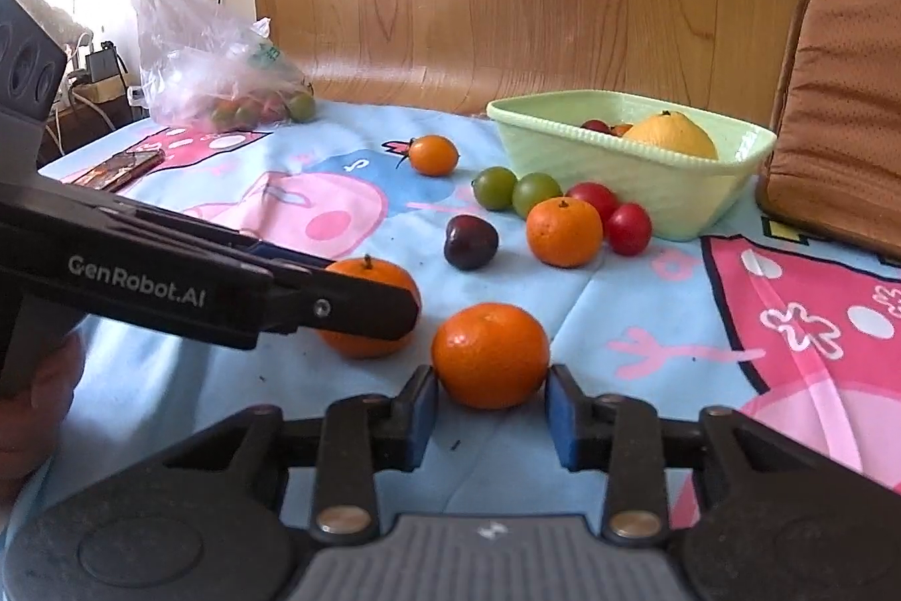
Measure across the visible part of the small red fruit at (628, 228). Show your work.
Actual size: about 2.8 cm
Edges: (628, 203), (628, 256)
Apparent size = 256 - 203 = 53 px
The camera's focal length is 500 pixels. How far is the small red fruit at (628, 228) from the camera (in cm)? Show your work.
Depth = focal length * actual size / apparent size = 500 * 2.8 / 53 = 26.4 cm
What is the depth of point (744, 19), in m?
0.39
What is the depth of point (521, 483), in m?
0.14
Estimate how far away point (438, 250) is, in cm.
25.9
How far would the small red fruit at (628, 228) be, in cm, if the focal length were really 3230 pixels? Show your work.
Depth = focal length * actual size / apparent size = 3230 * 2.8 / 53 = 170.6 cm
